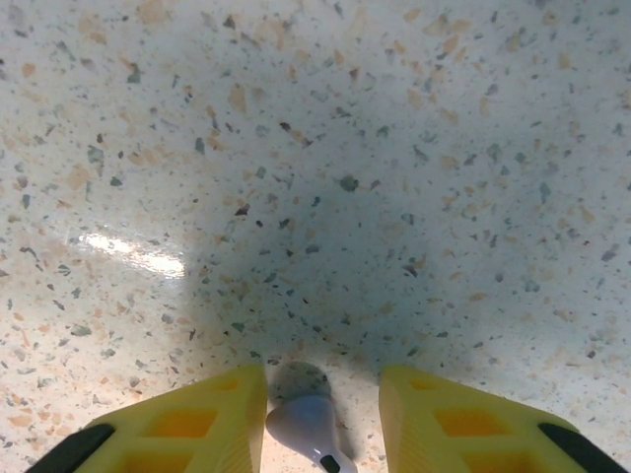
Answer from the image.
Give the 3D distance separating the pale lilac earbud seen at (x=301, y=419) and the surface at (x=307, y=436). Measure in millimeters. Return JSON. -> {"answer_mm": 4}
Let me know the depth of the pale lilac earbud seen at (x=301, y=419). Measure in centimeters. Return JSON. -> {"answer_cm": 9.0}
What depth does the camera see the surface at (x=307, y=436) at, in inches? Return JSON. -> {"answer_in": 3.5}
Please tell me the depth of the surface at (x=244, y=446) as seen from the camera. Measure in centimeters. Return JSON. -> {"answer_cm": 6.9}
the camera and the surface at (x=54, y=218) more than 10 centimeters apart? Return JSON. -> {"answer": false}
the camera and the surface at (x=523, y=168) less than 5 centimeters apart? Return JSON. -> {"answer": false}
